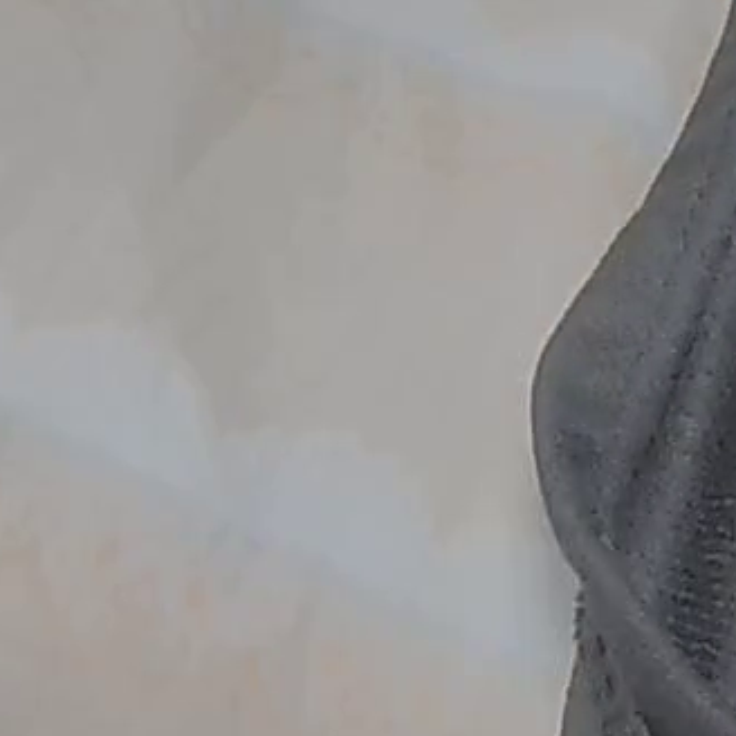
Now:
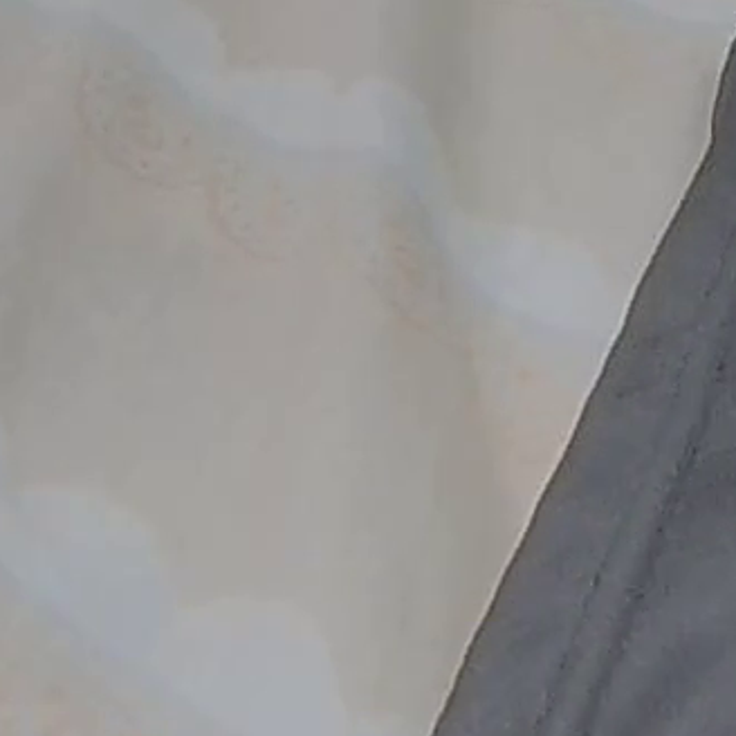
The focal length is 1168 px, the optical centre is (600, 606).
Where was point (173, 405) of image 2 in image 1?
out of view
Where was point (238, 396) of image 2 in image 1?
out of view
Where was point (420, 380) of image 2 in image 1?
out of view
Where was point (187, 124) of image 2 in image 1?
out of view
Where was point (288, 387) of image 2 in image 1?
out of view
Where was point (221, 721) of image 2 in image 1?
out of view
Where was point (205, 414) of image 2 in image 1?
out of view
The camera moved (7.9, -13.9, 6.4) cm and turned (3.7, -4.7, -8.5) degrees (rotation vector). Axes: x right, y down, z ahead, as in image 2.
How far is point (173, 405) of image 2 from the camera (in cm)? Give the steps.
In image 1: out of view, so can't triangulate
Depth ≈ 14.8 cm
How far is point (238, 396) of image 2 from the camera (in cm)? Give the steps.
In image 1: out of view, so can't triangulate
Depth ≈ 15.0 cm
